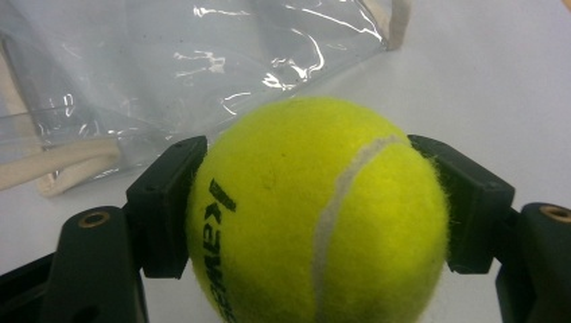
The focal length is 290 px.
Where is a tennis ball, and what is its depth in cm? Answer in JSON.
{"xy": [318, 218], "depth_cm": 5.7}
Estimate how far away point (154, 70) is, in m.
0.197
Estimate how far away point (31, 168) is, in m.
0.120
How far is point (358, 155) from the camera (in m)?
0.062
